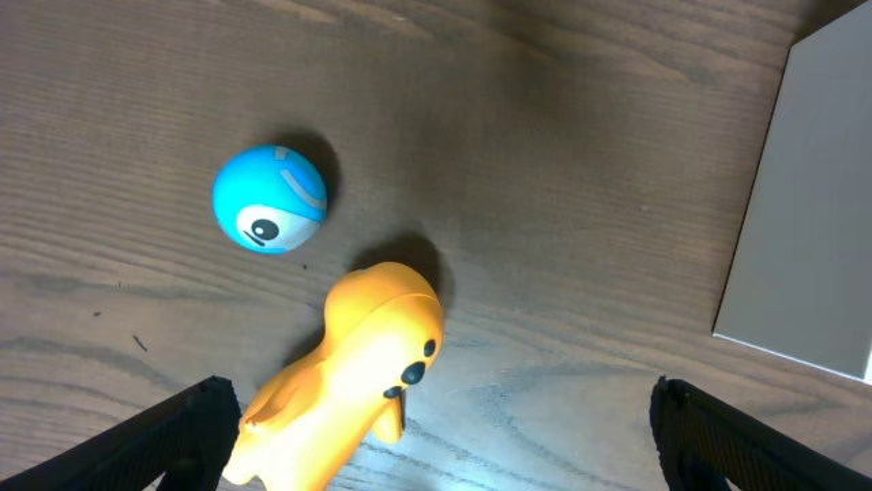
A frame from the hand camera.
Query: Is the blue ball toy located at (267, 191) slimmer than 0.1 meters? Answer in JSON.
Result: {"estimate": true}
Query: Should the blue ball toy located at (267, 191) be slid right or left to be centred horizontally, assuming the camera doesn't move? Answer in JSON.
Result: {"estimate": "right"}
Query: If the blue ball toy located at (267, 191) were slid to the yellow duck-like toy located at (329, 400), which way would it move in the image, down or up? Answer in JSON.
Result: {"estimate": "down"}
